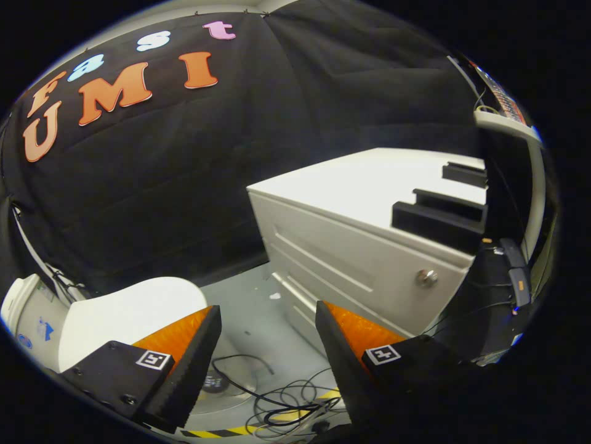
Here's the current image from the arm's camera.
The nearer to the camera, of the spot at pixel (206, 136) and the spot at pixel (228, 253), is the spot at pixel (206, 136).
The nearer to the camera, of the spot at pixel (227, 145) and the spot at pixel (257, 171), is the spot at pixel (227, 145).
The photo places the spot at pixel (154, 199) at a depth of 77 centimetres.
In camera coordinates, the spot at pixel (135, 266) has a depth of 82 centimetres.
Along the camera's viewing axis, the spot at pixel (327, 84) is 81 centimetres out.
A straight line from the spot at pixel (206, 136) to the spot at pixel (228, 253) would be 75 centimetres long.
